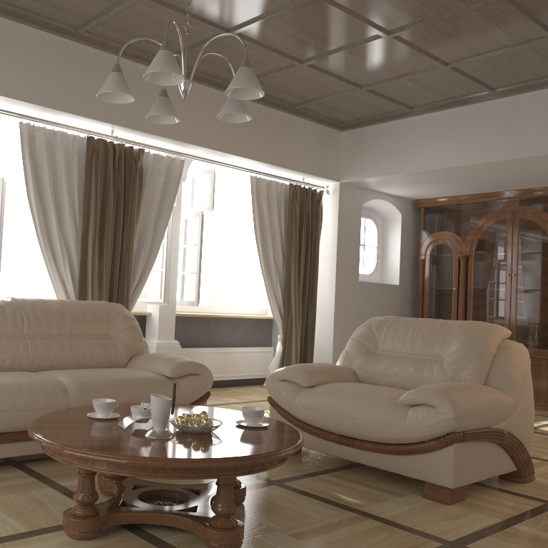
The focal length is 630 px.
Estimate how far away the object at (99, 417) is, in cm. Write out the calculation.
Edges: (87, 416), (120, 416)
Real size ≈ 14.8 cm
Size in the image = 120 − 87 = 33 px
Depth = focal length × real size / size in the image = 630 × 14.8 / 33 = 282.5 cm
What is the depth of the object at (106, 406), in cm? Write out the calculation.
Edges: (93, 405), (117, 405)
Real size ≈ 11.2 cm
Size in the image = 117 − 93 = 24 px
Depth = focal length × real size / size in the image = 630 × 11.2 / 24 = 294.0 cm
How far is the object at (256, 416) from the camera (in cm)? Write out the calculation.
Edges: (241, 412), (264, 412)
Real size ≈ 10.2 cm
Size in the image = 264 − 241 = 23 px
Depth = focal length × real size / size in the image = 630 × 10.2 / 23 = 279.4 cm
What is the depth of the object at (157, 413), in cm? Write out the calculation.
Edges: (164, 395), (157, 439)
Real size ≈ 17.7 cm
Size in the image = √((164 − 157)² + (439 − 395)²) = 45 px
Depth = focal length × real size / size in the image = 630 × 17.7 / 45 = 247.8 cm
